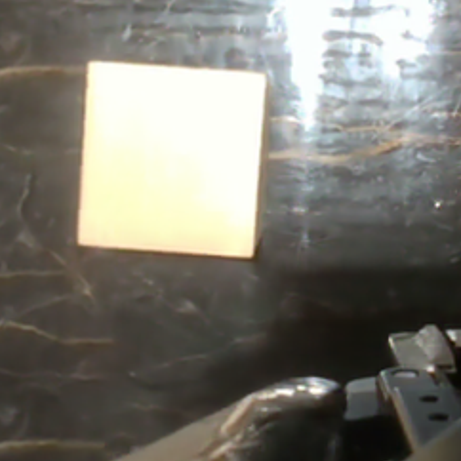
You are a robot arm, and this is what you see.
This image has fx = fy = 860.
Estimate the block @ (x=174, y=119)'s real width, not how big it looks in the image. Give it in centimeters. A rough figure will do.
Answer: 6 cm.
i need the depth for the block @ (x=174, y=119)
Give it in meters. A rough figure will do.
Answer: 0.28 m.
